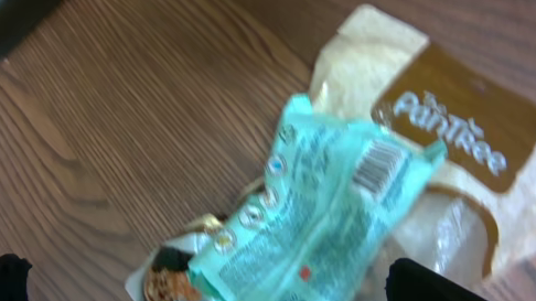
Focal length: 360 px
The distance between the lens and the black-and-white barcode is 15.7cm.
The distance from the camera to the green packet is 17.1cm.
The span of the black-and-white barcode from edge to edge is 1.5cm.
